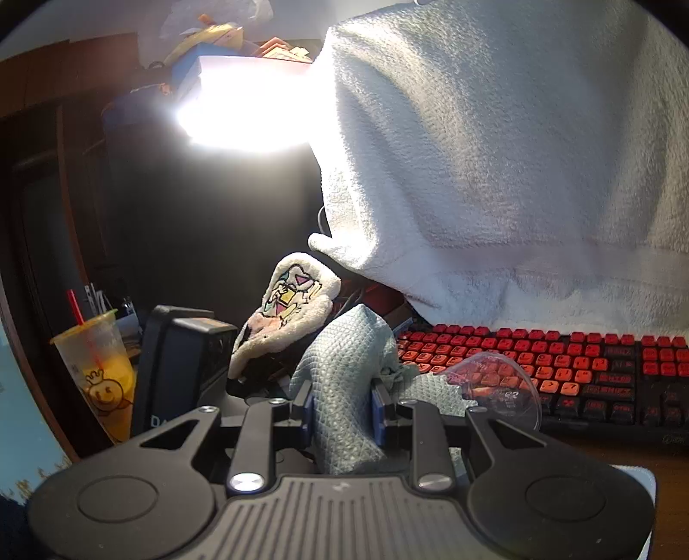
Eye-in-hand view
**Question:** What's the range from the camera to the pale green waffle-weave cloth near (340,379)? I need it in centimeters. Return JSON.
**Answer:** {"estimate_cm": 11.9}

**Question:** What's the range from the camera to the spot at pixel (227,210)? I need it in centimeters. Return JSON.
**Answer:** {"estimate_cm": 43.0}

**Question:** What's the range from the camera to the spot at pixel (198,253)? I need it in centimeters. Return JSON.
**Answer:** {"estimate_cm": 41.8}

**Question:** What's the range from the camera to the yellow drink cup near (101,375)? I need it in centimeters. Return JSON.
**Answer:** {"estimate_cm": 24.8}

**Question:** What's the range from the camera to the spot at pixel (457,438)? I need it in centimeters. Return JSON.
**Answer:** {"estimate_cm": 8.5}

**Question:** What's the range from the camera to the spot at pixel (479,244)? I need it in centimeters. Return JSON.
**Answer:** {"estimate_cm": 33.0}

